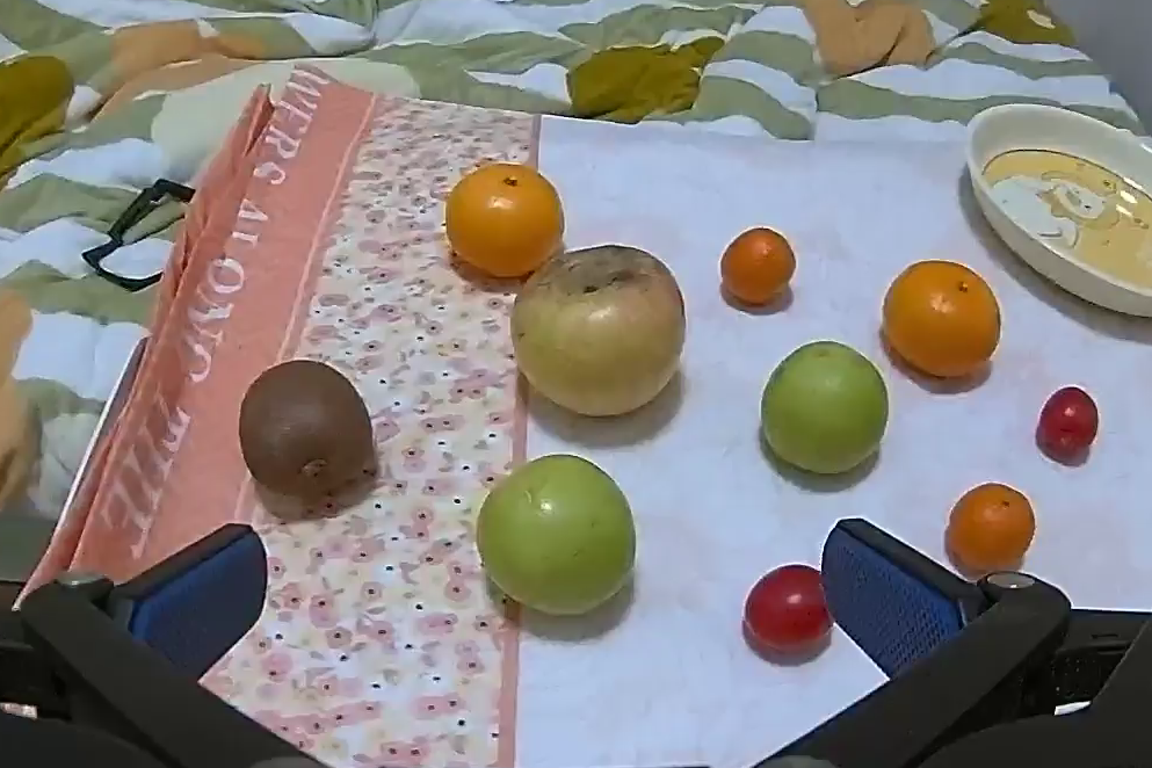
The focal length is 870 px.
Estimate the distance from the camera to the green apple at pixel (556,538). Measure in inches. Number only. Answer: 11.0
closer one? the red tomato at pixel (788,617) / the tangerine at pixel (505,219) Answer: red tomato
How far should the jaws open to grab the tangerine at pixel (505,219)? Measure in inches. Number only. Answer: 2.2
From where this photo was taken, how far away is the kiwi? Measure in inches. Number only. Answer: 12.7
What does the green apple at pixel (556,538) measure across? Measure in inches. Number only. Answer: 2.1
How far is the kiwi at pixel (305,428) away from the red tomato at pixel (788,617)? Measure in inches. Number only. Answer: 7.5
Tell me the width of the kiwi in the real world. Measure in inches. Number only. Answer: 2.0
